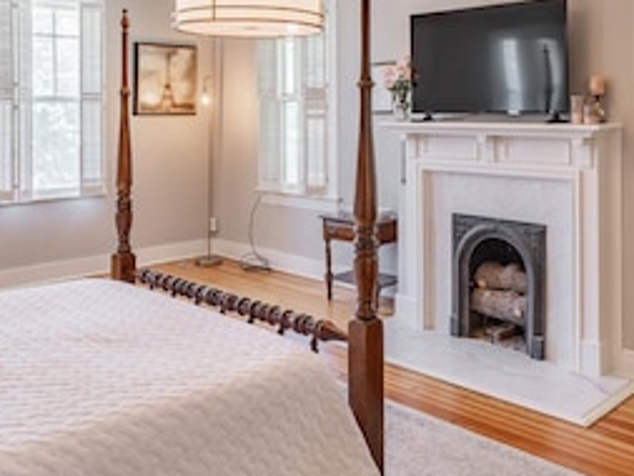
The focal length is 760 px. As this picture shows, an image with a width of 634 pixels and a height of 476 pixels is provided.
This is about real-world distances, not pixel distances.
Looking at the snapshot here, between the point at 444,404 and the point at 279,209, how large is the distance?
3204mm

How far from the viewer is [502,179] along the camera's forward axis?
435 centimetres

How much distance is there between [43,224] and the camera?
6160 millimetres

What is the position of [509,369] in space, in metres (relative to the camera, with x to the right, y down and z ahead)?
(1.06, 0.71, 4.15)

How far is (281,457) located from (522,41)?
114 inches

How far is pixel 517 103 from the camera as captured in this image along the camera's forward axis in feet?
13.7

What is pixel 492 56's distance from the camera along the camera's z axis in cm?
423

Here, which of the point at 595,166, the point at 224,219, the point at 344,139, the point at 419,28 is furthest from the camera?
the point at 224,219

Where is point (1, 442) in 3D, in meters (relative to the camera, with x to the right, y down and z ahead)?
(-0.66, 0.43, 1.69)

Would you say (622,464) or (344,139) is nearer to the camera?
(622,464)

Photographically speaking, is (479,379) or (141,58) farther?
(141,58)

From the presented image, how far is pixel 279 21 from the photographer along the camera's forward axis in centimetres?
256

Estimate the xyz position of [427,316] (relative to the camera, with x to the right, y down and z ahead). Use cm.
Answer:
(71, 49, 485)

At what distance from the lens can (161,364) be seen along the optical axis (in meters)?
2.16

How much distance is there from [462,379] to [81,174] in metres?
3.70

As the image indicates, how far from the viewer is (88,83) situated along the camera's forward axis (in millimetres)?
6199

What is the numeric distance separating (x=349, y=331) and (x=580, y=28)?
8.19 feet

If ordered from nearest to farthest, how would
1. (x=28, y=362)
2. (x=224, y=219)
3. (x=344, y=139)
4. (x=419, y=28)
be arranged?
(x=28, y=362), (x=419, y=28), (x=344, y=139), (x=224, y=219)

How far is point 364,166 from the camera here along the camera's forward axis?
2315 millimetres

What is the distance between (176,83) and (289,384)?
5102 millimetres

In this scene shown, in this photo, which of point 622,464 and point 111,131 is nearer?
point 622,464

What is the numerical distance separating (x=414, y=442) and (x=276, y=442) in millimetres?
1436

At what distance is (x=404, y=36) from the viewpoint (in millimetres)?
4950
